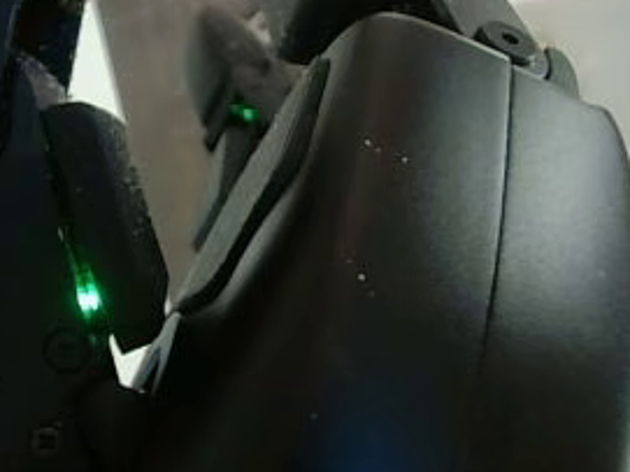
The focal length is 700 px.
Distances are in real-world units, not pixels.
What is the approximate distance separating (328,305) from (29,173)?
0.034 m

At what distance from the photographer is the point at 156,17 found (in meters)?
2.306

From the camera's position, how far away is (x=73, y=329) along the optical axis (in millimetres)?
73

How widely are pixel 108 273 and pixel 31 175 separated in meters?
0.014

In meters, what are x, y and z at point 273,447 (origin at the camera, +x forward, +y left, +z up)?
(0.065, 0.004, -0.019)

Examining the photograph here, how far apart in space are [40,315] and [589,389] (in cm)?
5.4

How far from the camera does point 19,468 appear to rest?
0.072m

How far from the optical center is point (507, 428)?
0.070 m

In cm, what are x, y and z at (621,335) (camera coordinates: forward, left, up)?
(7.8, -2.9, -0.9)

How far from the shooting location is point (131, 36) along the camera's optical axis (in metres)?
2.165

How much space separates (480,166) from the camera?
0.079m

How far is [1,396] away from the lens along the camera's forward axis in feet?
0.234

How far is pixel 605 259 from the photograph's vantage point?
81 mm

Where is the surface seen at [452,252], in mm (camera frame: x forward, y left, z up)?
(74, -13, -1)

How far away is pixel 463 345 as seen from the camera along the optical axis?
2.80 inches
